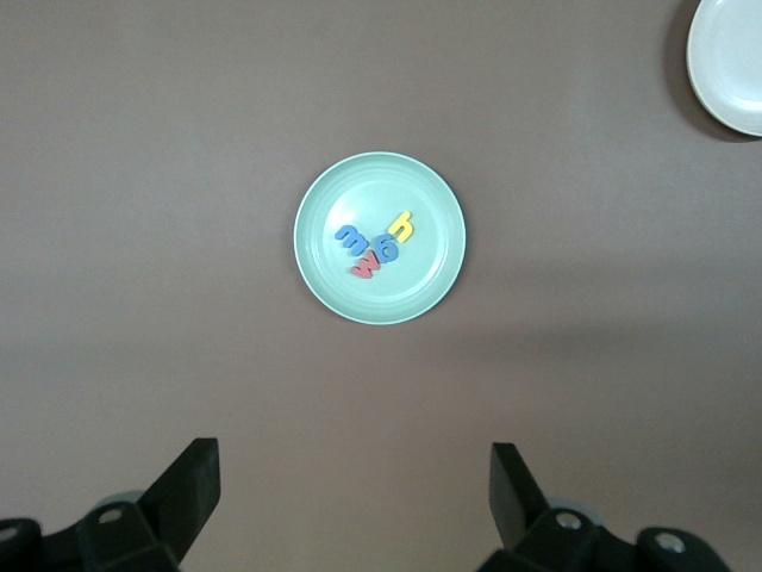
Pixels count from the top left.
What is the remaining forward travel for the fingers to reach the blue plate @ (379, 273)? Approx. 40.3 cm.
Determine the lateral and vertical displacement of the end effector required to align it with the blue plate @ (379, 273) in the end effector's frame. Right 0.3 cm / up 4.8 cm.
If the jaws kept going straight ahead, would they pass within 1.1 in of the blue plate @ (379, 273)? No.
